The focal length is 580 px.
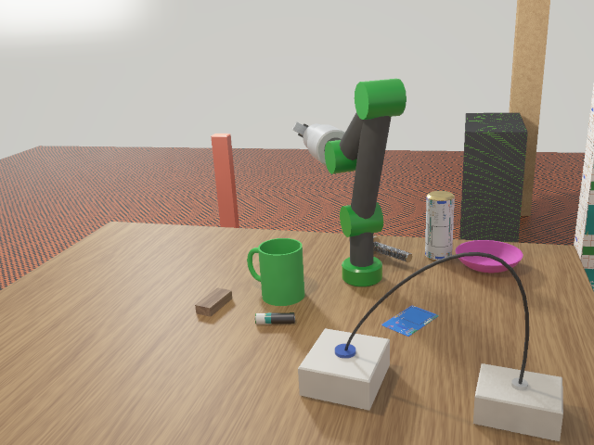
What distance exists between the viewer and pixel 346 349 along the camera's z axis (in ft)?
2.591

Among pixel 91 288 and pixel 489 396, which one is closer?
pixel 489 396

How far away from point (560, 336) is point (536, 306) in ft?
0.307

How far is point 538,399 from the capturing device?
2.261ft

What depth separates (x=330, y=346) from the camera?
0.813 m

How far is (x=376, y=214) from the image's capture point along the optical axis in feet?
3.426

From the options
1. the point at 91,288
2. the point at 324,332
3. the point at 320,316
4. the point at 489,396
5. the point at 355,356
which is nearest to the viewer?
the point at 489,396

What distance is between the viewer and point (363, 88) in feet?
2.914

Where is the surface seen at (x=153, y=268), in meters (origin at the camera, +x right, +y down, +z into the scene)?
(-0.297, 0.095, 1.206)

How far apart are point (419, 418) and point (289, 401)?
0.171m

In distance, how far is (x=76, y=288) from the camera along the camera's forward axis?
1135 mm

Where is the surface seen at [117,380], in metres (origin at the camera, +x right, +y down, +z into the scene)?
(-0.260, 0.229, 0.842)

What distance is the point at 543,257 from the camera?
1.157 m

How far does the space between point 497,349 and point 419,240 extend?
434 millimetres

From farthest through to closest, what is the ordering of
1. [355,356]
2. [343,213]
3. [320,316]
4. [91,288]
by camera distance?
[91,288] → [343,213] → [320,316] → [355,356]

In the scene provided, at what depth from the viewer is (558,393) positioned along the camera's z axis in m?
0.697

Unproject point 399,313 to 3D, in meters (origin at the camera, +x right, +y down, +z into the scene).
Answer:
(0.172, 0.153, 0.977)

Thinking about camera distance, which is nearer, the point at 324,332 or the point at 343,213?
the point at 324,332

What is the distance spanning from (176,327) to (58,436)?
0.275m

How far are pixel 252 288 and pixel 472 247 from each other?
45.0 cm

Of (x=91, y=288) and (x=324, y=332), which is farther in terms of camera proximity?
(x=91, y=288)

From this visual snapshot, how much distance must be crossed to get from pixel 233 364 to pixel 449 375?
12.27 inches

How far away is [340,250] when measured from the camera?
124.1 centimetres
